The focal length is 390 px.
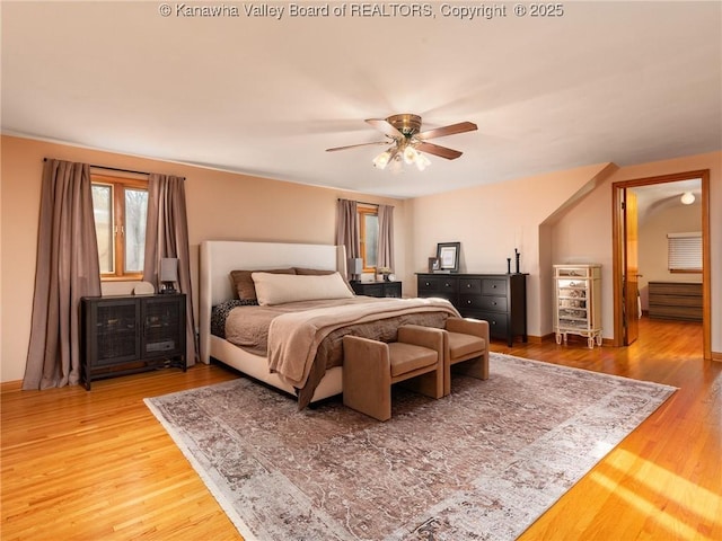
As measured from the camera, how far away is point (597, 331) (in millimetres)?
5156

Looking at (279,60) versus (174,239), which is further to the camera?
(174,239)

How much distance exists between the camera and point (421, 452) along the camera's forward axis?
7.74ft

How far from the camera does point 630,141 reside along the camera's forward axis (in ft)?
12.7

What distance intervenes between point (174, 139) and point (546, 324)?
5.26m

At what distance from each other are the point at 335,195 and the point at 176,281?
2.77m

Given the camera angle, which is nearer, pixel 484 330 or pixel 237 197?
pixel 484 330

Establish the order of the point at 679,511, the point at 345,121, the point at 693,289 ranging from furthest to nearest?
the point at 693,289 > the point at 345,121 > the point at 679,511

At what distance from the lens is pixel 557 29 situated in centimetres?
198

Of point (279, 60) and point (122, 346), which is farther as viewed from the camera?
point (122, 346)

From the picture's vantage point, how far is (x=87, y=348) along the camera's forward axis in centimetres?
361

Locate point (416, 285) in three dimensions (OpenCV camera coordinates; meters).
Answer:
(1.03, 0.28, 7.15)

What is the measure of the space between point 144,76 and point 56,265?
231cm

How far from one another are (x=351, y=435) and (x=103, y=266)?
3.27m

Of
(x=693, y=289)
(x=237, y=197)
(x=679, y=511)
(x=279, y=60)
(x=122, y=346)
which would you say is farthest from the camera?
(x=693, y=289)

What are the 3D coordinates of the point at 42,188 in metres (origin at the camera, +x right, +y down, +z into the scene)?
(-3.01, -0.77, 3.66)

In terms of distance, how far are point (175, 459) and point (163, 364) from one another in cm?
231

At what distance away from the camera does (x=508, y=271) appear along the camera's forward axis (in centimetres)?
565

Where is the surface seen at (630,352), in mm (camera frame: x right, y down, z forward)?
(3353, 1019, 4828)

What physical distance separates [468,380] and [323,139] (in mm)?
2708

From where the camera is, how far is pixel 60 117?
3.12m

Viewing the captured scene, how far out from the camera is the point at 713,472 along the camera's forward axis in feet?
6.91

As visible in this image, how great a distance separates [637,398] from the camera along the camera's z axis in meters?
3.21
